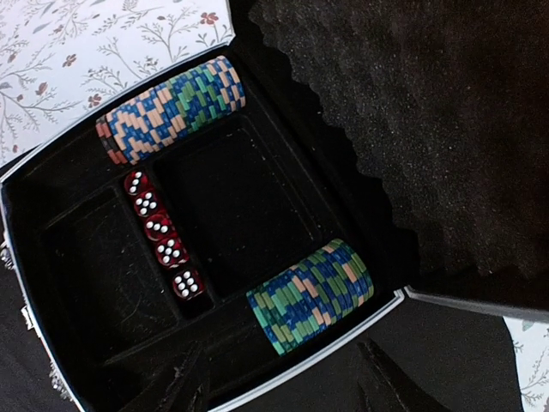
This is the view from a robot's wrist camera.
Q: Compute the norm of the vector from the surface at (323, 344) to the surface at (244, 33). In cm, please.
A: 19.3 centimeters
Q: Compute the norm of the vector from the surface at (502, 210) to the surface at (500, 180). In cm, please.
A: 1.0 centimeters
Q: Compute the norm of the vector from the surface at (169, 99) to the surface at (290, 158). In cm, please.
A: 7.9 centimeters
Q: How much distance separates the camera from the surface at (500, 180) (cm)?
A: 6.7 centimeters
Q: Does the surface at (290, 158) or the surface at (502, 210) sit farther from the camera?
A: The surface at (290, 158)
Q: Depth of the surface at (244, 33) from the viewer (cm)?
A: 16.9 centimeters
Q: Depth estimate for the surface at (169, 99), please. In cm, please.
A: 15.6 centimeters
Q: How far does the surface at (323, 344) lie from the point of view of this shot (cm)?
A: 14.2 centimeters
